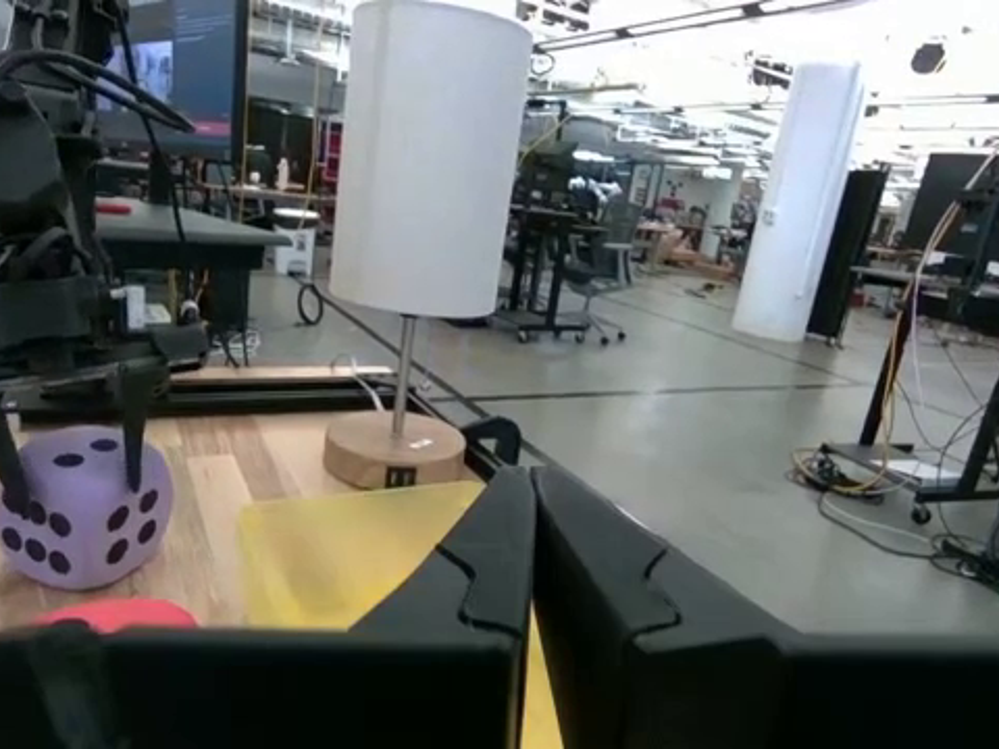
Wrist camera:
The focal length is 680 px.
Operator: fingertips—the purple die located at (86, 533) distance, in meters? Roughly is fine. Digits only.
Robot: 0.40
